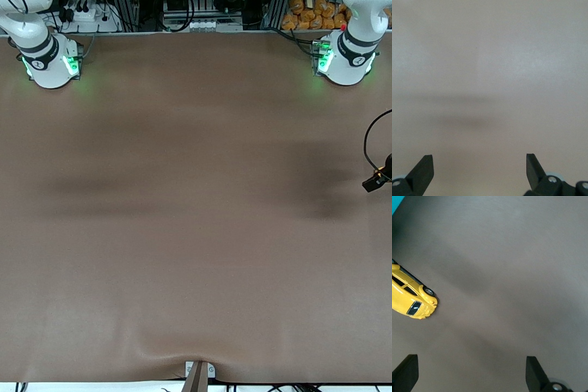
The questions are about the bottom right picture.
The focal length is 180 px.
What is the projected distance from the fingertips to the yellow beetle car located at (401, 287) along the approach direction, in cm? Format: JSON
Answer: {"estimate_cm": 8.3}
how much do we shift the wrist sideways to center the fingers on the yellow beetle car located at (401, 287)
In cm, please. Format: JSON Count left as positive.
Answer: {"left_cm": 9.8}
